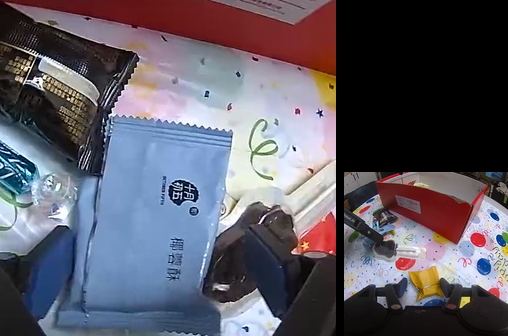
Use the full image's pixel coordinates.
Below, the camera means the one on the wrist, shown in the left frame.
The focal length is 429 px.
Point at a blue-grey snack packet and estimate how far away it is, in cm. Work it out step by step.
Pixel: (160, 208)
Edge pixels: (137, 330), (150, 120)
Size in the image = sqrt((150 - 137)**2 + (330 - 120)**2) = 210 px
Physical size ~ 7.8 cm
Depth = focal length * physical size / size in the image = 429 * 7.8 / 210 = 15.9 cm
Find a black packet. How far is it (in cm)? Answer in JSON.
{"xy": [28, 83], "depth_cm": 15.3}
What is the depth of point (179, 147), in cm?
15.8
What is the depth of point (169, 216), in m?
0.152
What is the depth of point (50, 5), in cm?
18.4
